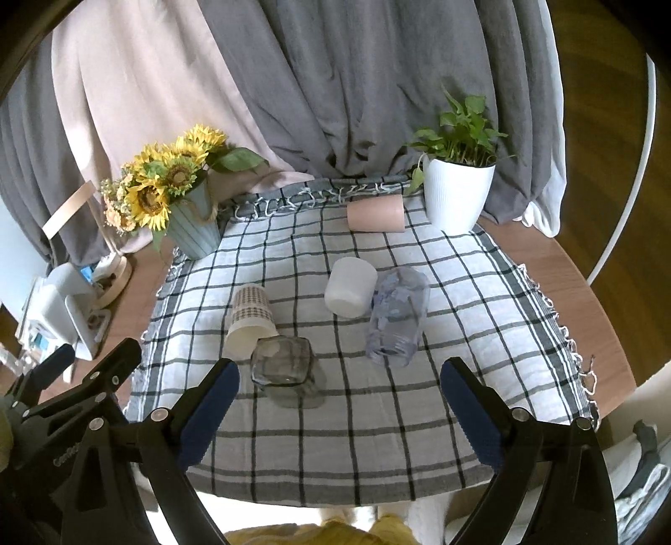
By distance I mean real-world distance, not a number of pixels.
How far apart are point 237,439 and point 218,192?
544mm

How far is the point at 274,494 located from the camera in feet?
0.721

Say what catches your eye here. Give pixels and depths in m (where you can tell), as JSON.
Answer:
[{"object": "smoky grey glass tumbler", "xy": [283, 362]}, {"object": "white potted plant", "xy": [456, 193], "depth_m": 0.402}, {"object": "pink cup", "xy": [376, 215], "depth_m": 0.463}, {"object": "black-and-white checked cloth", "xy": [377, 419], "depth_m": 0.273}, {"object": "white plastic cup", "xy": [351, 285], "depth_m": 0.341}, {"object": "clear printed plastic cup", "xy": [399, 318]}]

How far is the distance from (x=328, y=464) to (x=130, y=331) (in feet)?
1.548

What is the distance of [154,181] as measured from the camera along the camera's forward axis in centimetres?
30.5

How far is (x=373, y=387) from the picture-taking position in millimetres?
301

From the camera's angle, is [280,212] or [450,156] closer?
[450,156]

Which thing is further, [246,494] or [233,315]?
[233,315]

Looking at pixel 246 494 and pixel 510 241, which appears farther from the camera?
pixel 510 241

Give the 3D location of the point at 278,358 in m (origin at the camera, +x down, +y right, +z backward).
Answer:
(0.069, -0.059, -0.244)

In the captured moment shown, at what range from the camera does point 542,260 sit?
1.337ft

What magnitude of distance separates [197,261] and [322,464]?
48.4cm

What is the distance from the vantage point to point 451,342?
0.326 metres

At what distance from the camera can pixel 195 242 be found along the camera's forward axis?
48.7 centimetres

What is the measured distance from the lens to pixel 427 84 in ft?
1.269

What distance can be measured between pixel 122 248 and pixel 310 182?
2.087ft

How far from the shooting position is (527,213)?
45.8cm

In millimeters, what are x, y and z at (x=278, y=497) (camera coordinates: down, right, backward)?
(240, -68, -218)
